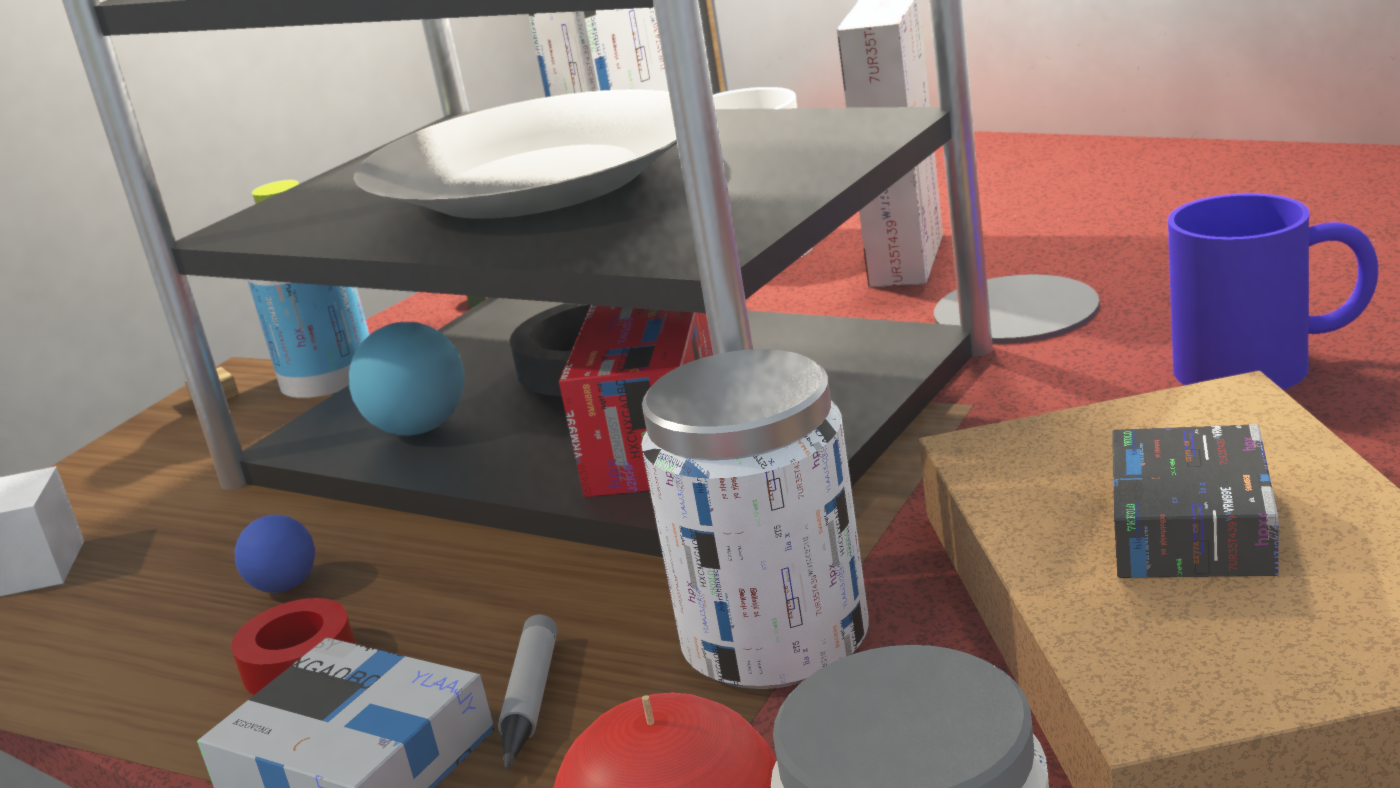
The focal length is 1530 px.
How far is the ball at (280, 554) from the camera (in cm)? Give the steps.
Real span ≈ 3.9 cm
Endpoints: (235, 554), (314, 554)
Apparent span = 314 - 235 = 79 px
Distance = focal length × real span / apparent span = 1530 × 3.9 / 79 = 75.5 cm
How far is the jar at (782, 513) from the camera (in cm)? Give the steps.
Real span ≈ 8.1 cm
Endpoints: (660, 538), (852, 500)
Apparent span = √((852 - 660)² + (538 - 500)²) = 196 px
Distance = focal length × real span / apparent span = 1530 × 8.1 / 196 = 63.2 cm
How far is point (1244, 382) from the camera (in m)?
0.732
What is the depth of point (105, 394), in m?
1.224
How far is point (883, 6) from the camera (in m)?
1.013
